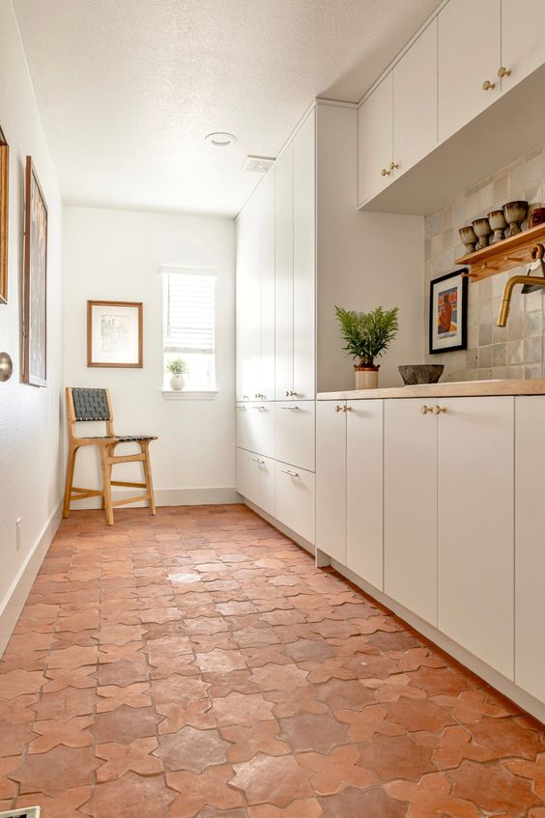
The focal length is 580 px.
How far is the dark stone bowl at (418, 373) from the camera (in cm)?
248.8
